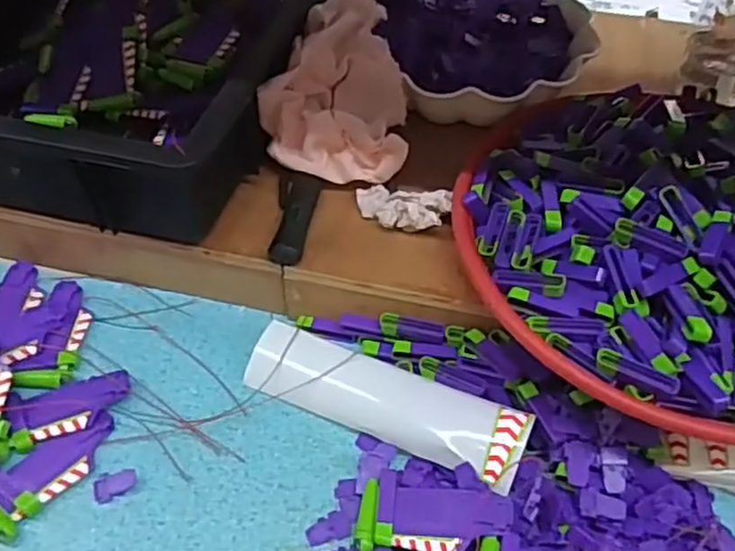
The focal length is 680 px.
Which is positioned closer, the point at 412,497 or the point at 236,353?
the point at 412,497

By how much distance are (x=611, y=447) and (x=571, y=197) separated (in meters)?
0.17

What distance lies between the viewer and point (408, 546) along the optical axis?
397 millimetres

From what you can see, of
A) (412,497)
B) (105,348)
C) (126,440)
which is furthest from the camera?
(105,348)

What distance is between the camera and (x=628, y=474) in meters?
0.42

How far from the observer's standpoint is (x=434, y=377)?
1.513ft

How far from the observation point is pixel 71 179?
17.38 inches

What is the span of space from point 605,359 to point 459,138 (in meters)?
0.27

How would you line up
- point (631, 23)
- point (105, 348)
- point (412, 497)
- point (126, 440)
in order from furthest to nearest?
point (631, 23)
point (105, 348)
point (126, 440)
point (412, 497)

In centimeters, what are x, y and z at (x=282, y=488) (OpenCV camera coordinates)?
(-5.4, 13.5, 43.7)

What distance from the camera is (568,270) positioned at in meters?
0.44

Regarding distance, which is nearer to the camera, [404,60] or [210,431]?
[210,431]

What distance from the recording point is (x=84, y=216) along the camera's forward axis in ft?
1.55

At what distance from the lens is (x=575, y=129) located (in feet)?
1.70

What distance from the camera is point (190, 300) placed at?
0.54 meters

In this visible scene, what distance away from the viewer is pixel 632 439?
0.42 m

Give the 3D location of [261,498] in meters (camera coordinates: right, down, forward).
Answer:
(-0.066, 0.140, 0.433)

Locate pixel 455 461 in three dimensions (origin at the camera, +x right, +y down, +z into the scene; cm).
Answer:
(5.5, 11.5, 42.5)

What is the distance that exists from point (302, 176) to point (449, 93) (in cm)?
13.0

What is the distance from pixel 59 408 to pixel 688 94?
534 mm

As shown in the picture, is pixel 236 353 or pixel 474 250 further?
pixel 236 353

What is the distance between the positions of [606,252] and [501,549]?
0.631 ft

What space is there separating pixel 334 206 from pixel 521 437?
0.704 ft
